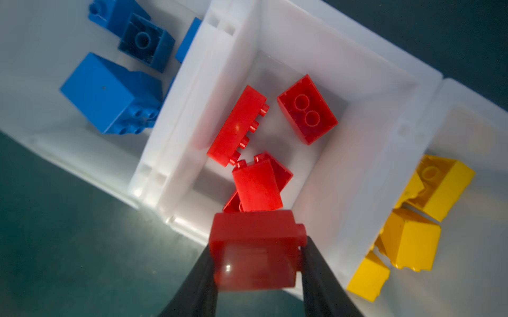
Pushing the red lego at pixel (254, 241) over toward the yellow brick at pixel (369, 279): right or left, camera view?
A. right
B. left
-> A
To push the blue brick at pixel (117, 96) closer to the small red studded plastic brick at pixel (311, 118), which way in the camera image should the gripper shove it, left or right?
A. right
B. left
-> A
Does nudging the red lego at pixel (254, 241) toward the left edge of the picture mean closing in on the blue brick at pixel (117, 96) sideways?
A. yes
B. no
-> A
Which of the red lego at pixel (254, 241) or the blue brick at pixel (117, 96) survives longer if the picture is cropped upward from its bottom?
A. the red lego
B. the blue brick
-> B
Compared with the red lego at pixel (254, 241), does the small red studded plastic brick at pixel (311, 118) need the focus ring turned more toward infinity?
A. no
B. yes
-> B
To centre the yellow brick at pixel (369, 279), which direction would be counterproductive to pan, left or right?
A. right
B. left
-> B
